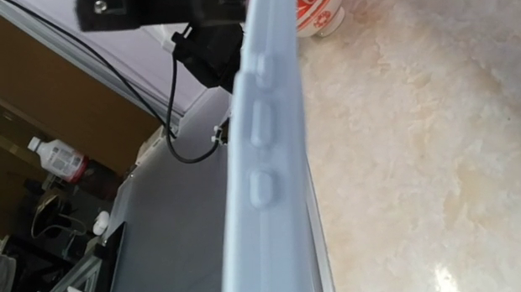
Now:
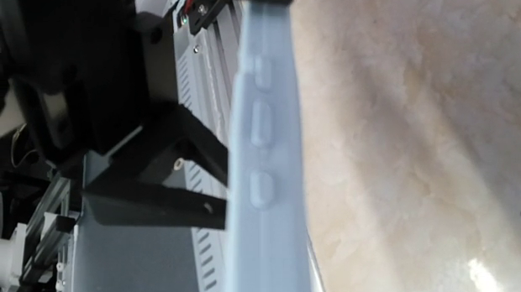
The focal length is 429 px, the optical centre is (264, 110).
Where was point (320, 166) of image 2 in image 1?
[361, 277]
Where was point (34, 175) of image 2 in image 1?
[47, 250]
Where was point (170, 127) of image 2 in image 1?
hidden
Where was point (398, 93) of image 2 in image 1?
[437, 220]
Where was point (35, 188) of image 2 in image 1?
[49, 263]
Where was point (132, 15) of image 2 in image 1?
moved
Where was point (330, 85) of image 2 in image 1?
[377, 207]
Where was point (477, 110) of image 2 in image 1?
[505, 238]
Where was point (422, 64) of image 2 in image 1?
[460, 196]
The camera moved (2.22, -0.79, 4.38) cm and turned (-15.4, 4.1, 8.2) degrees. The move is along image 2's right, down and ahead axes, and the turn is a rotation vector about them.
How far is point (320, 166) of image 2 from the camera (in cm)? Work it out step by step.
Match in image 1: (361, 277)
Lens distortion: too large to triangulate
Depth ≈ 28.0 cm
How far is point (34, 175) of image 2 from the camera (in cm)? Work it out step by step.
Match in image 1: (47, 250)
Lens distortion: too large to triangulate
Depth ≈ 327.9 cm
